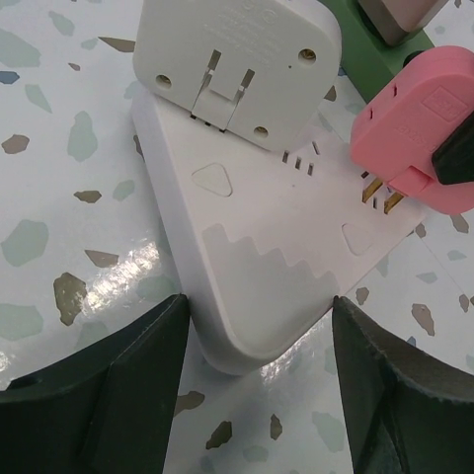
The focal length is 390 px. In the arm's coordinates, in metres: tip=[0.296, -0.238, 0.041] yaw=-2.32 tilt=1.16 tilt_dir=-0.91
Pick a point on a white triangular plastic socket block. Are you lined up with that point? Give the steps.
White triangular plastic socket block: pixel (255, 257)
Spot straight below the gripper: (259, 303)
Offset right in the image: about -0.006 m
Offset up in the image: about 0.015 m
Image right, in the arm's axes = (cos(yaw), sin(yaw)) = (cos(-2.32), sin(-2.32)) = (-0.681, -0.732)
Image up, in the arm's axes = (-sin(yaw), cos(yaw)) = (0.732, -0.681)
Move = offset right * image right + offset up * image up = -0.006 * (-0.681, -0.732) + 0.015 * (0.732, -0.681) = (0.015, -0.006) m
Target = tip + move = (0.296, -0.238) + (0.015, -0.006) = (0.311, -0.244) m
Distance to move = sqrt(0.015^2 + (-0.006)^2) = 0.016 m
Lined up (within 0.02 m)? 0.016 < 0.02, so yes
